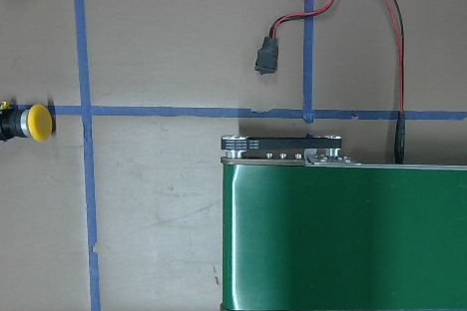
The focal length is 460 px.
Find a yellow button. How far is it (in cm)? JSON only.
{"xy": [40, 120], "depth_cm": 47.2}
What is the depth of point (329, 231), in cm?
45.6
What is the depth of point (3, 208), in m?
0.508
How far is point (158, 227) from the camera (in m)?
0.521
